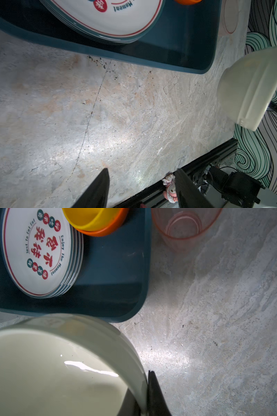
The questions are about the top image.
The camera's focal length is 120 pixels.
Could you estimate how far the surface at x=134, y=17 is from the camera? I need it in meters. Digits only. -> 0.186
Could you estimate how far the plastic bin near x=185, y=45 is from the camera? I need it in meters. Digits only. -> 0.296
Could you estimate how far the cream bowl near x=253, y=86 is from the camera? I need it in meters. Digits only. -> 0.137
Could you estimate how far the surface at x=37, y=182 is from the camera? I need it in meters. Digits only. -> 0.175
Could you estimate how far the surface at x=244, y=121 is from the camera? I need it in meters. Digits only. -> 0.154
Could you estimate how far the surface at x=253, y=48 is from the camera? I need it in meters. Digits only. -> 0.542
